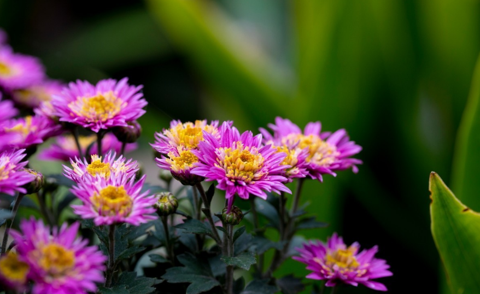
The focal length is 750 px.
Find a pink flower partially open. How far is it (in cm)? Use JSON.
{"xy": [343, 263], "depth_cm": 34.2}
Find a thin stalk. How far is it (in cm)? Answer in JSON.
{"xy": [110, 256], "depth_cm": 30.4}
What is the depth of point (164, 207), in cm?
32.0
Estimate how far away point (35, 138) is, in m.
0.349
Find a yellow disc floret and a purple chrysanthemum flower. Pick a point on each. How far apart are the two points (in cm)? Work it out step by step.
Yellow disc floret: at (97, 106), depth ≈ 35.0 cm
Purple chrysanthemum flower: at (317, 146), depth ≈ 35.8 cm
Offset in the image plane ≈ 10.5 cm
Depth offset = 35.8 - 35.0 = 0.8 cm
Straight-line distance = √(offset in the image plane² + depth offset²) = √(10.5² + 0.8²) = 10.5 cm
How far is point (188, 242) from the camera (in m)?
0.348
